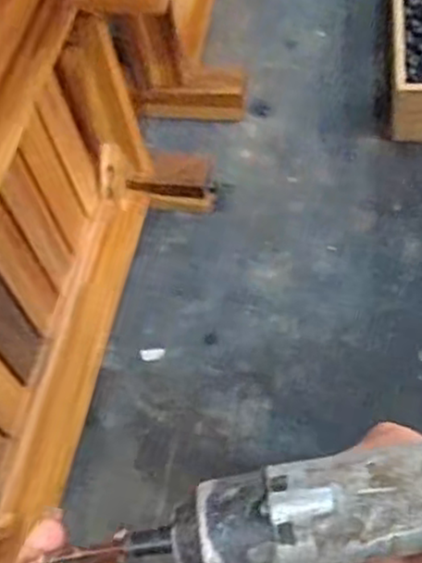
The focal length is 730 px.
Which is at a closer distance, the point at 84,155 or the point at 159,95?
the point at 84,155

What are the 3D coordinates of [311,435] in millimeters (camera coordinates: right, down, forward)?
(96, 147, 681)

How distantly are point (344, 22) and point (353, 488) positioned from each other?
0.833m

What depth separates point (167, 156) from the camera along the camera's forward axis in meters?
0.851

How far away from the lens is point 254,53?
950 millimetres

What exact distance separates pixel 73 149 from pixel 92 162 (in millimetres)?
39

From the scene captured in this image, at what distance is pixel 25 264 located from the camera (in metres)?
0.692

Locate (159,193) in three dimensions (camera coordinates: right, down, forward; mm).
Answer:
(-55, -97, 833)

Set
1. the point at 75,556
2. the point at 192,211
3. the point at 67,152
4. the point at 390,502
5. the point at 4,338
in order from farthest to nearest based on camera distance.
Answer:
the point at 192,211 → the point at 67,152 → the point at 4,338 → the point at 75,556 → the point at 390,502

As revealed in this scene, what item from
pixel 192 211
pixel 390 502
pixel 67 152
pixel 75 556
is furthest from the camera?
pixel 192 211

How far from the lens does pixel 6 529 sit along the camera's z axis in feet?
2.056

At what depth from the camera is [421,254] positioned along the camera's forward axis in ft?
2.557

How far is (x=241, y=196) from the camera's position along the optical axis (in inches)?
33.26

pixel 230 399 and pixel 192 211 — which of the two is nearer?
pixel 230 399

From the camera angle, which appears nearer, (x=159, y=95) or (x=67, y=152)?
(x=67, y=152)

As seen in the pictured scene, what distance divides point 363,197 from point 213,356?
262 mm

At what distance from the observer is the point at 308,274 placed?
0.782 metres

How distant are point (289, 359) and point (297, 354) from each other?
0.034 feet

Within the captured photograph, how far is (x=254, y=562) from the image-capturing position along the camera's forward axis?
0.294 metres

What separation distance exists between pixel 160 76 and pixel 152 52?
0.032 metres

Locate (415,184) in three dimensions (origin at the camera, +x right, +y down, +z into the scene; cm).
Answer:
(23.9, -11.3, 83.8)

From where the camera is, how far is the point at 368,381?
0.701 meters

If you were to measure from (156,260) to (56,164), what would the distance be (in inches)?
6.11
